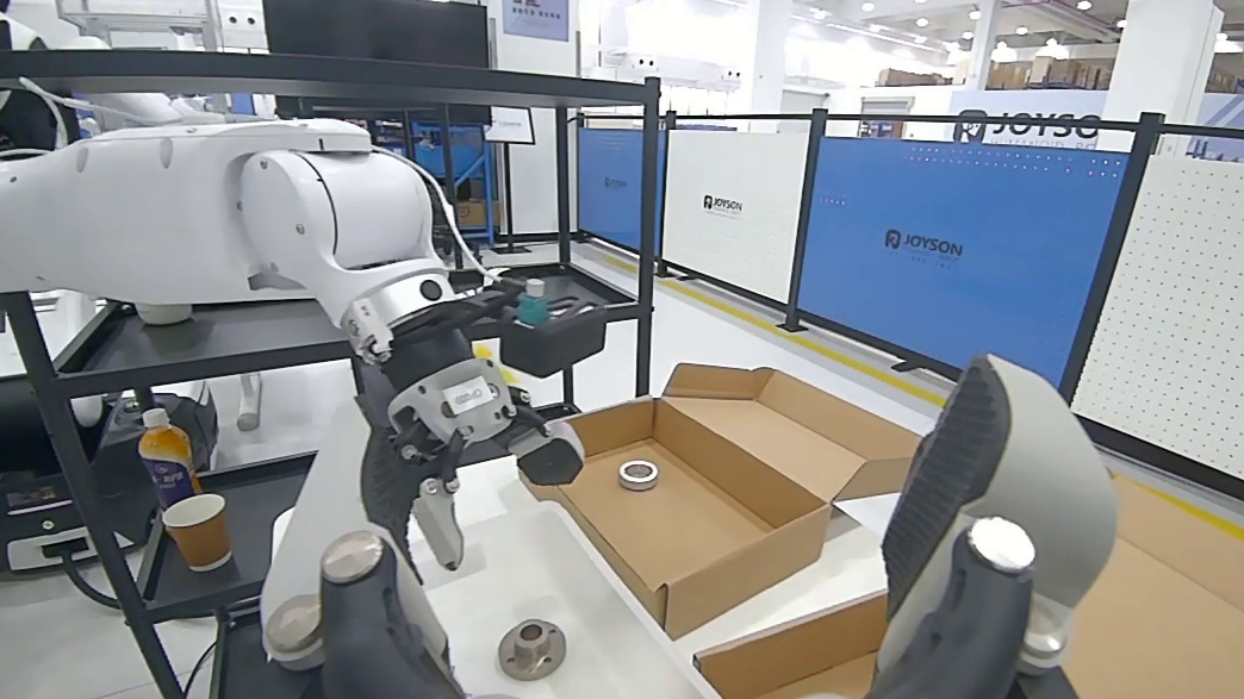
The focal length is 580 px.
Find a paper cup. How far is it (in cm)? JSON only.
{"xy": [197, 523], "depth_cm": 72.4}
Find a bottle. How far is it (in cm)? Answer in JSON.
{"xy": [165, 449], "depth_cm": 80.2}
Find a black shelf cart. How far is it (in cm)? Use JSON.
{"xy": [117, 353], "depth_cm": 69.4}
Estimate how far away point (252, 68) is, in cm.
61.8
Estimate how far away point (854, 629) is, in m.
0.454
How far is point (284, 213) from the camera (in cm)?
34.3
